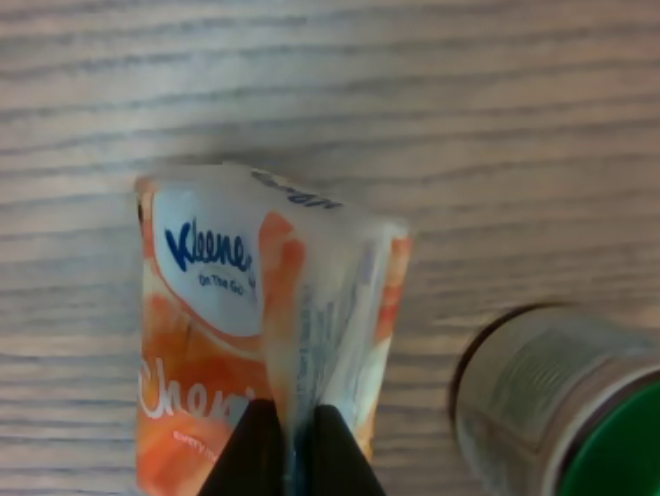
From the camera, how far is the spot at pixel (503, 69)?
17.6 centimetres
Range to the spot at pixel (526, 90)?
17.8 centimetres
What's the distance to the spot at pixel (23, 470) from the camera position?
17.1 centimetres
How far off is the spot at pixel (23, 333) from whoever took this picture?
16.4 centimetres
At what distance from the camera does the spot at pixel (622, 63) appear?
18.2 centimetres
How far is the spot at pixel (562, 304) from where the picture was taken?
19.2 centimetres
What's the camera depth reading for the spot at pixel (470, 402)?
17.6 centimetres
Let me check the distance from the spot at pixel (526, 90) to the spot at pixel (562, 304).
7.1 centimetres
